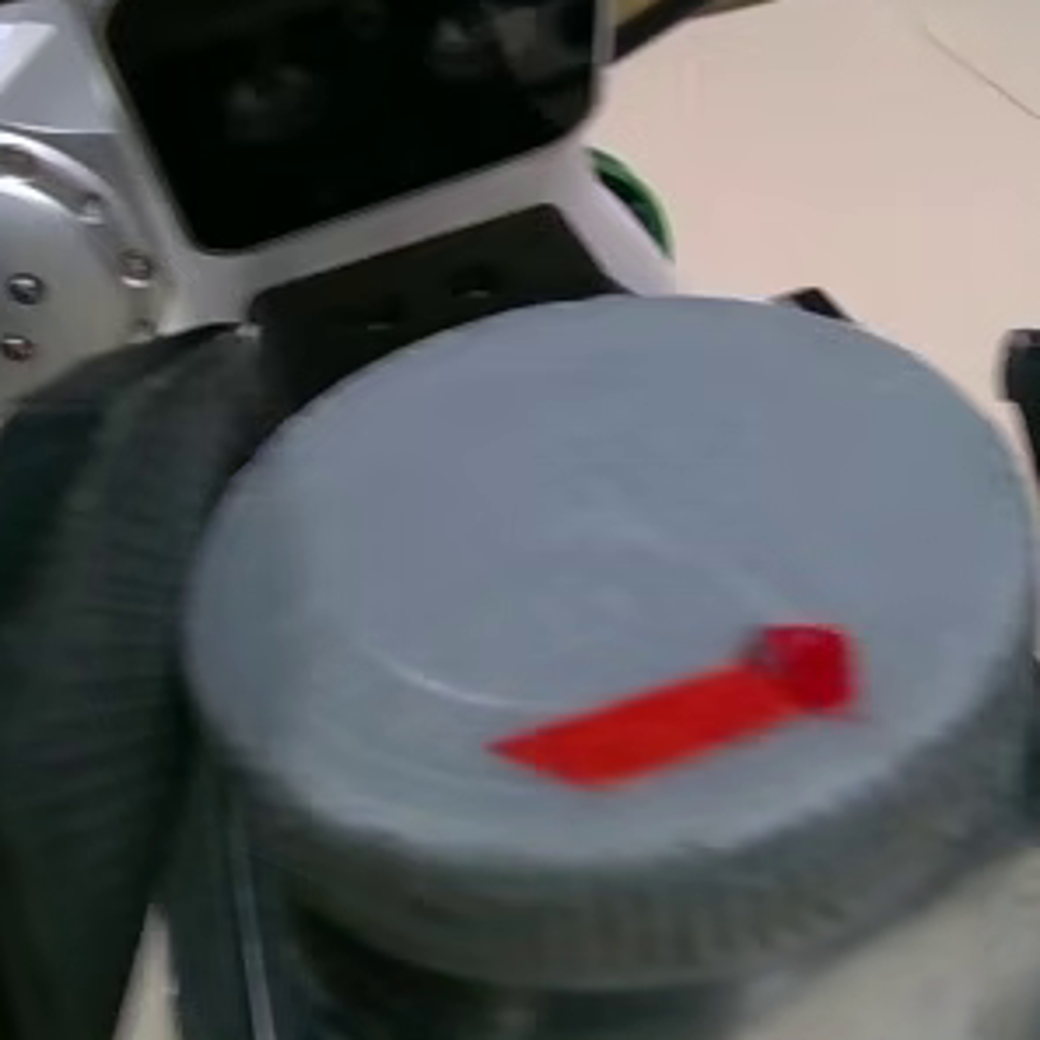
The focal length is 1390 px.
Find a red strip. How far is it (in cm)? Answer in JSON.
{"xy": [796, 674], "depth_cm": 6.5}
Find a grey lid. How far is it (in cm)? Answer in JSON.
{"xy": [548, 516], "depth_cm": 7.5}
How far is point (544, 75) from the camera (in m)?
0.126
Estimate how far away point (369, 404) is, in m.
0.087
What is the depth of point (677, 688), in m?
0.065
